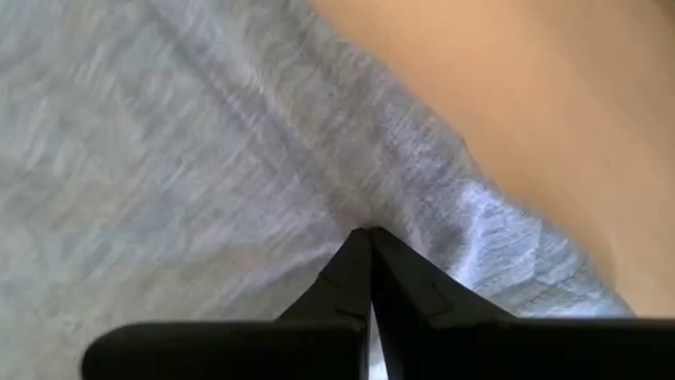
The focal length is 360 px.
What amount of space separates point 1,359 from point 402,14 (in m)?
0.178

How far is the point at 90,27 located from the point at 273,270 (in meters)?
0.093

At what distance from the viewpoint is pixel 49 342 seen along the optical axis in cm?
12.0

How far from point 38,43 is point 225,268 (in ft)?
0.298

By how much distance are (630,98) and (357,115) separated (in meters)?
0.083

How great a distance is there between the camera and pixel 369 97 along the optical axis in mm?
107

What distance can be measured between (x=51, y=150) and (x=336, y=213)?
94 millimetres

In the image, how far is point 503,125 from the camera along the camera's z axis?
11.2 centimetres

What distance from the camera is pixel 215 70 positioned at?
0.340 feet

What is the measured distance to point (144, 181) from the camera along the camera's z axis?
4.36 inches

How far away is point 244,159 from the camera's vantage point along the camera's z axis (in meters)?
0.109

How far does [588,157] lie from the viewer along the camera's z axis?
0.112 meters

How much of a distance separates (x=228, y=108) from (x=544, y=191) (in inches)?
4.00

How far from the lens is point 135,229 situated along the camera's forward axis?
4.44 inches

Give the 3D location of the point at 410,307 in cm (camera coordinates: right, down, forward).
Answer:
(1.3, 2.1, 6.4)

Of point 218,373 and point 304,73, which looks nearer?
point 218,373

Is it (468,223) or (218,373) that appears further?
(468,223)

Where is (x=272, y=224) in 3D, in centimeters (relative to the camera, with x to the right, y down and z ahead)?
(-2.0, 1.1, 11.1)

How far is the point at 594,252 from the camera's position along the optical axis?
11.5 centimetres

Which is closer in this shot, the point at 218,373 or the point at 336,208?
the point at 218,373

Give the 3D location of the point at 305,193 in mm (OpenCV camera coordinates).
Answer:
(-10, 1, 110)
